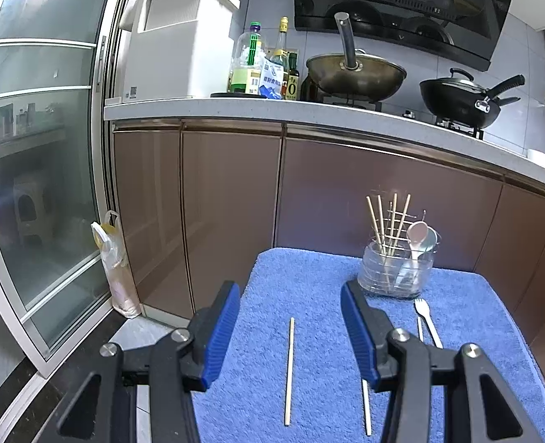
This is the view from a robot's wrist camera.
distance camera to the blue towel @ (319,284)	489 mm
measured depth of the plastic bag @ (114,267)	787 mm
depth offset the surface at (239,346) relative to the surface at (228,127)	-204 mm
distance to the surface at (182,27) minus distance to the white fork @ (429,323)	103 mm
